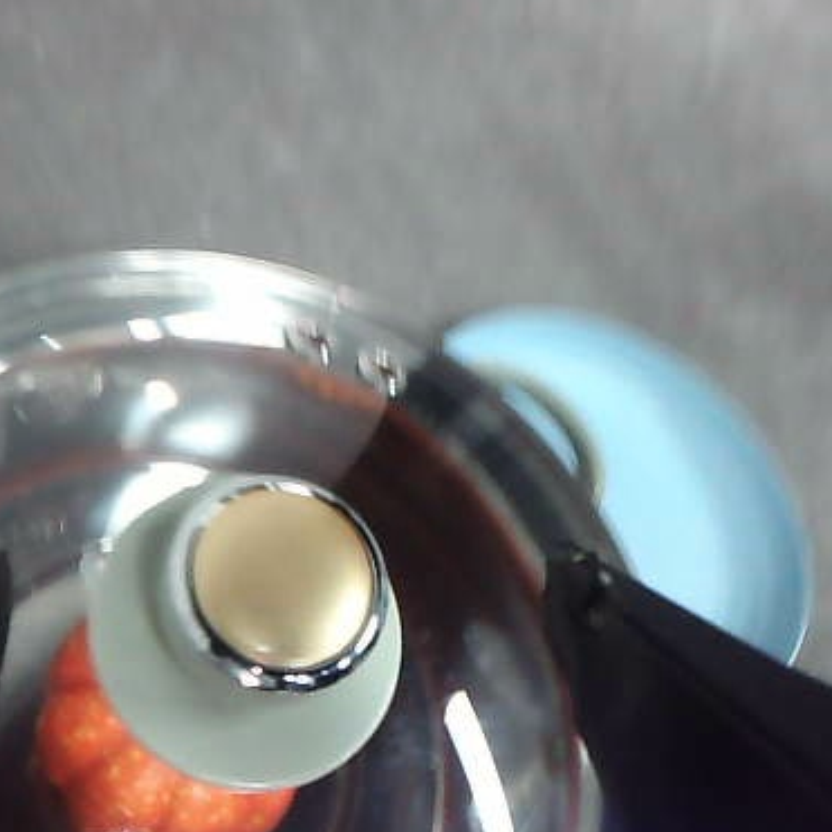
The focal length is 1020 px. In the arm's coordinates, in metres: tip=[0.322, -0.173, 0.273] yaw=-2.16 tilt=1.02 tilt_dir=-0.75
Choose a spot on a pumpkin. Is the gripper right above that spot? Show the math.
Pumpkin: at (126, 794)
Going straight down, the gripper lands at: (175, 770)
Gap right in the image ≈ -0.003 m
Gap up in the image ≈ 0.013 m (measured parallel to the ground, though from here the point appears below the landing spot)
Image right, in the arm's axes = (cos(yaw), sin(yaw)) = (cos(-2.16), sin(-2.16)) = (-0.556, -0.831)
Image up, in the arm's axes = (-sin(yaw), cos(yaw)) = (0.831, -0.556)
Move = gap right × image right + gap up × image up = -0.003 × (-0.556, -0.831) + 0.013 × (0.831, -0.556) = (0.012, -0.005) m
Goal = tip + move = (0.322, -0.173) + (0.012, -0.005) = (0.334, -0.178) m
Distance to move = √(0.012² + (-0.005)²) = 0.013 m
Lined up (within 0.02 m)? 0.013 < 0.02, so yes
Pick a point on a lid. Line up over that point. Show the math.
Lid: at (276, 698)
Going straight down, the gripper lands at: (175, 770)
Gap right in the image ≈ 0.018 m
Gap up in the image ≈ 0.012 m
Image right, in the arm's axes = (cos(yaw), sin(yaw)) = (cos(-2.16), sin(-2.16)) = (-0.556, -0.831)
Image up, in the arm's axes = (-sin(yaw), cos(yaw)) = (0.831, -0.556)
Move = gap right × image right + gap up × image up = 0.018 × (-0.556, -0.831) + 0.012 × (0.831, -0.556) = (0.000, -0.022) m
Goal = tip + move = (0.322, -0.173) + (0.000, -0.022) = (0.322, -0.195) m
Distance to move = √(0.000² + (-0.022)²) = 0.022 m
Lined up to begin with (within 0.02 m)? 0.022 ≥ 0.02, so no
